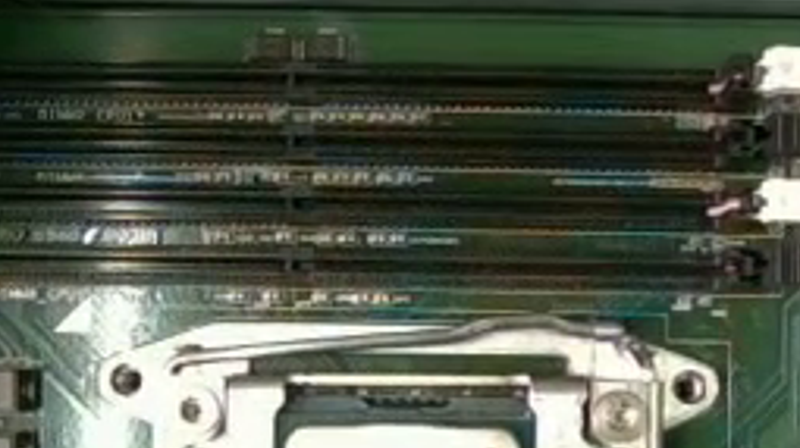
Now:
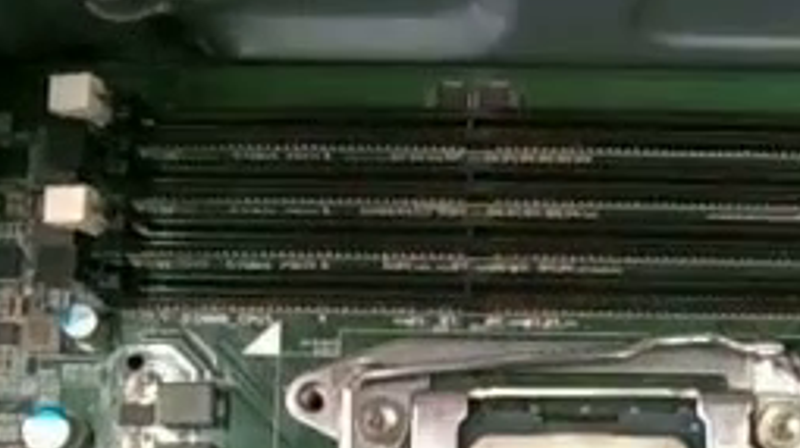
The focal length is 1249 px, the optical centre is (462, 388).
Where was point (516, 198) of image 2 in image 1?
[343, 164]
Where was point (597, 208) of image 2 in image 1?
[432, 173]
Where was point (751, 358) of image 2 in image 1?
[589, 342]
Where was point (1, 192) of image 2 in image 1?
out of view
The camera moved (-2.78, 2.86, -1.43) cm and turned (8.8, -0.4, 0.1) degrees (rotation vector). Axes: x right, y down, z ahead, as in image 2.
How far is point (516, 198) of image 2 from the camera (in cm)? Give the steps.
Match in image 1: (343, 164)
Lens distortion: small
Corrected for the turn = (343, 164) rotated by (-8.8, 0.4, -0.1) degrees = (353, 358)
Shift in x = 353 - 516 = -163 px
Pixels from centre = 353 - 462 = -109 px
Depth = (focal length * move right - pixels from centre * move ahead) / shift = (1249 * (-2.78) - (-109) * (-1.43)) / (-163) = (-3472.22 - 155.87) / (-163) = -3628.09 / (-163) = 22.3 cm
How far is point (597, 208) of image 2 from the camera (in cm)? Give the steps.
Match in image 1: (432, 173)
Lens distortion: small
Corrected for the turn = (432, 173) rotated by (-8.8, 0.4, -0.1) degrees = (441, 367)
Shift in y = 367 - 208 = 159 px
Pixels from centre = 367 - 388 = -21 px
Depth = (focal length * move down - pixels from centre * move ahead) / shift = (1249 * 2.86 - (-21) * (-1.43)) / 159 = (3572.14 - 30.03) / 159 = 3542.11 / 159 = 22.3 cm
